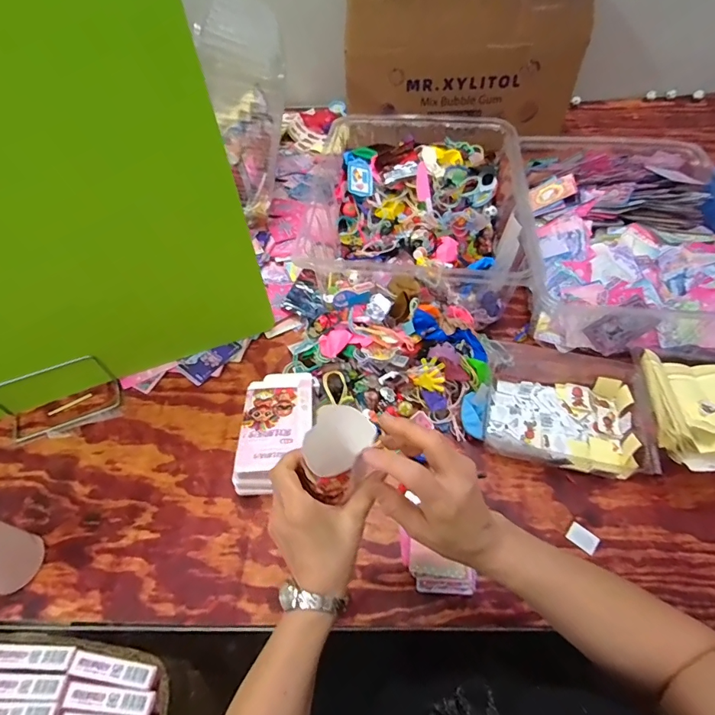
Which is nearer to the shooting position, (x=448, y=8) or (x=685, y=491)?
(x=685, y=491)

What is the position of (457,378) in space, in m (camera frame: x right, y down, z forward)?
(0.140, 0.029, 0.604)

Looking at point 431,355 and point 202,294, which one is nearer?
point 431,355

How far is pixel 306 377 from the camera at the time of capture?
601mm

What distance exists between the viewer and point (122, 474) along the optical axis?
1.910 feet

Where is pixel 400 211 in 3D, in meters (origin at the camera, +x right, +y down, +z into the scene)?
(0.078, -0.263, 0.776)

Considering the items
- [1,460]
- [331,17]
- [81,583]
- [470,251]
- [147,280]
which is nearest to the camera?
[81,583]

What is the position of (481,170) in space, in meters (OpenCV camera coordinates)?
(0.221, -0.332, 0.767)

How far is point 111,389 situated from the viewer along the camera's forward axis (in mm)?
660

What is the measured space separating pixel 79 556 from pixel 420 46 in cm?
103.9

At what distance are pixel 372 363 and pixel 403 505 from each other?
280 mm

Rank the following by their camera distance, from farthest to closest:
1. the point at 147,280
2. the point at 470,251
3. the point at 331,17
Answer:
the point at 331,17 > the point at 147,280 > the point at 470,251

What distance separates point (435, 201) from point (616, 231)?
29.8 cm

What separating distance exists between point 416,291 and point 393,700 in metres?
0.503

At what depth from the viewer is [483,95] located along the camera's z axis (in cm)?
92.1

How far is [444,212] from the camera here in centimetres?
75.1

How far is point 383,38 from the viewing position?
0.860 metres

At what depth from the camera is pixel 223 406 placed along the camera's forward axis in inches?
25.16

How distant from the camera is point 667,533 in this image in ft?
1.687

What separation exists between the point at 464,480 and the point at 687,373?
43.6 cm

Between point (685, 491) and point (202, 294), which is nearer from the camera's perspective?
point (685, 491)

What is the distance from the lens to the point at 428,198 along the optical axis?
2.519 ft

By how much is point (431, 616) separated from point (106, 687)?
1.128 ft
